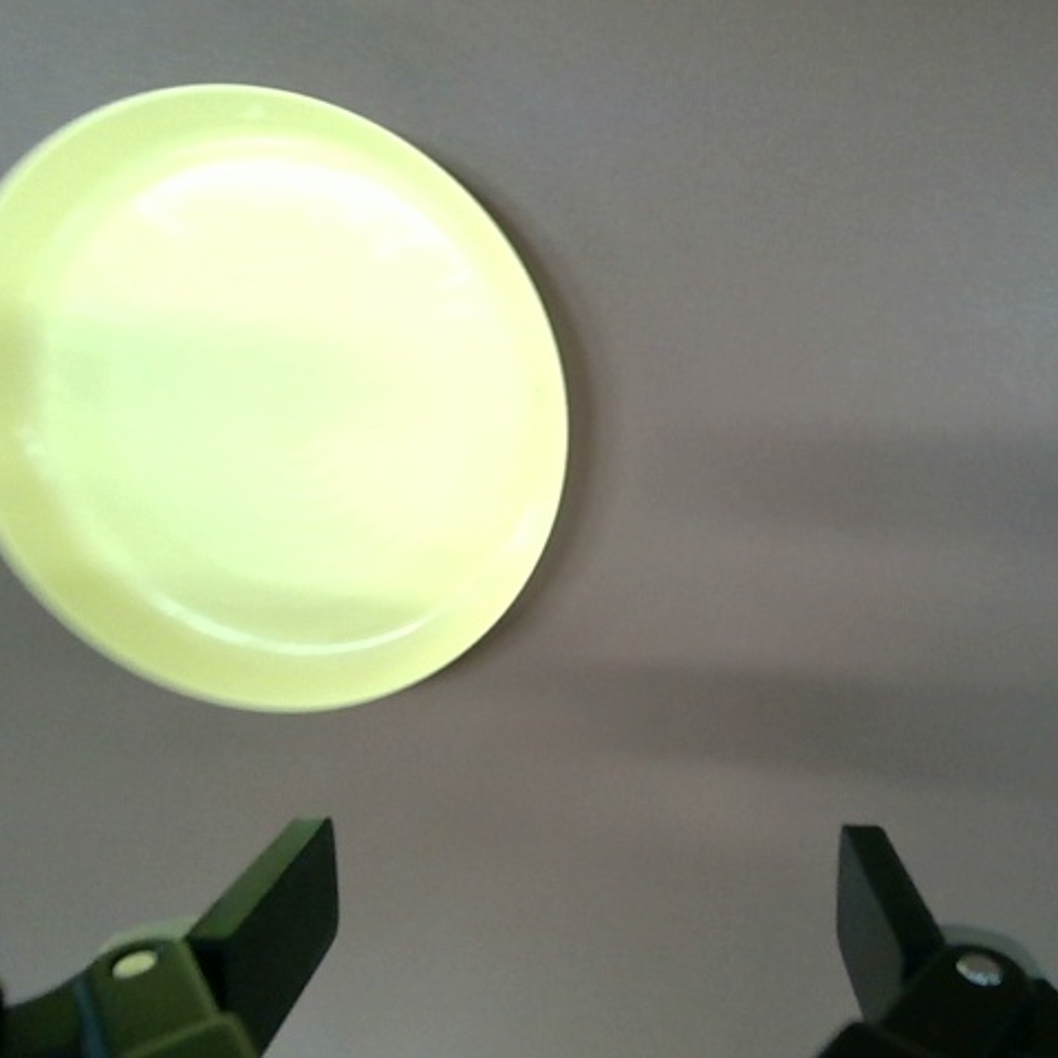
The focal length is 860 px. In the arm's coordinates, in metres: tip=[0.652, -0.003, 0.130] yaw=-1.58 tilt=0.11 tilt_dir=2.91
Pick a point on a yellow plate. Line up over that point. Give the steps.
Yellow plate: at (258, 384)
Where the gripper would land: (626, 628)
Offset right in the picture ~ -0.112 m
Offset up in the picture ~ 0.082 m
Picture right, in the arm's axes = (cos(yaw), sin(yaw)) = (cos(-1.58), sin(-1.58)) = (-0.009, -1.000)
Picture up, in the arm's axes = (-sin(yaw), cos(yaw)) = (1.000, -0.009)
Move = offset right * picture right + offset up * picture up = -0.112 * (-0.009, -1.000) + 0.082 * (1.000, -0.009) = (0.083, 0.111) m
Goal = tip + move = (0.652, -0.003) + (0.083, 0.111) = (0.735, 0.108) m
Distance to move = sqrt(0.083**2 + 0.111**2) = 0.139 m
Lined up before the move (within 0.02 m)? 0.139 >= 0.02, so no
